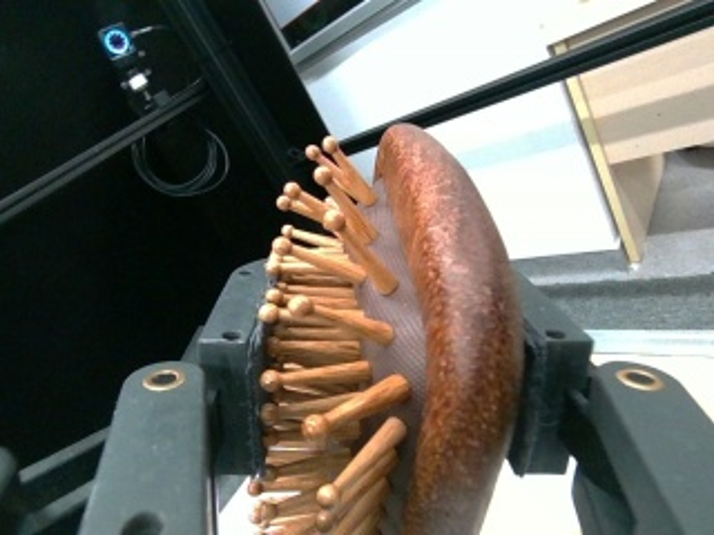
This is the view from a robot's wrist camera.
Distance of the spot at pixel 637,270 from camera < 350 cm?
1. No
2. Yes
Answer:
2.
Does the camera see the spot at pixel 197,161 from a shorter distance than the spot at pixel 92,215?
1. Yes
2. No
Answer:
2.
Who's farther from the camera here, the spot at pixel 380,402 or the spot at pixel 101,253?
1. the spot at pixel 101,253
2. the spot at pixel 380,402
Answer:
1.
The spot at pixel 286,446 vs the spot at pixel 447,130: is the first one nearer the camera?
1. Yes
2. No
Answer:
1.
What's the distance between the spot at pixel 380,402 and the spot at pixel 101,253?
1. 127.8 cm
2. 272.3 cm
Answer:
1.
